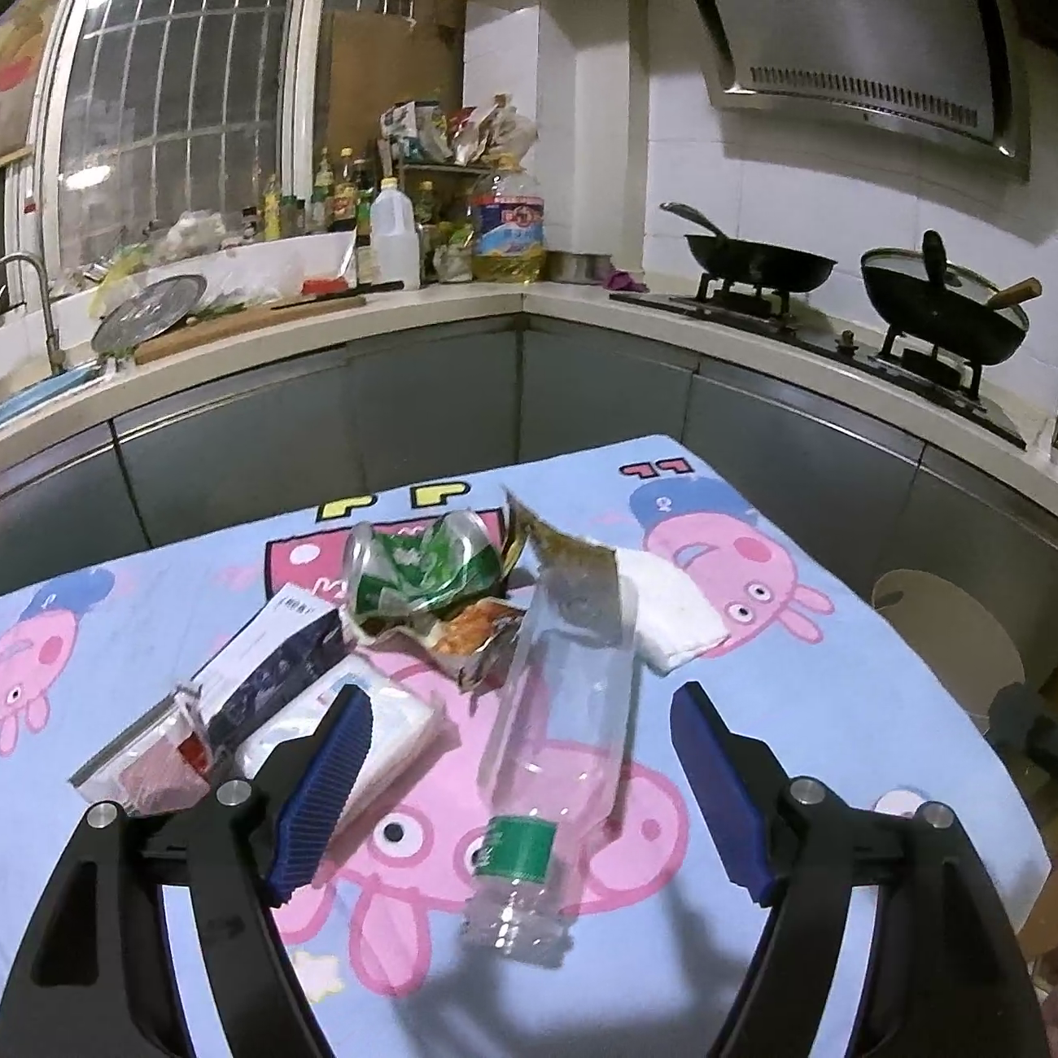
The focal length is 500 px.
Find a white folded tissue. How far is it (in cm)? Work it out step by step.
Location: (670, 607)
Opposite edges: (620, 547), (697, 657)
Size in pixels = sqrt((697 - 620)^2 + (657 - 547)^2) = 134 px
Actual size: about 9.5 cm
Distance = focal length * actual size / size in pixels = 500 * 9.5 / 134 = 35.4 cm
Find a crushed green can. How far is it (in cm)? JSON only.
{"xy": [421, 570], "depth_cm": 33.2}
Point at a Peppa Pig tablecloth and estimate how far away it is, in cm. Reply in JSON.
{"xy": [812, 717], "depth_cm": 27.4}
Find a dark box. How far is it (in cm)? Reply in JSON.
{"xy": [275, 664], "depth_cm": 23.8}
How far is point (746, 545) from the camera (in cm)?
41.0
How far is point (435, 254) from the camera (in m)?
1.002
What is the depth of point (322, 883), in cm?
19.1
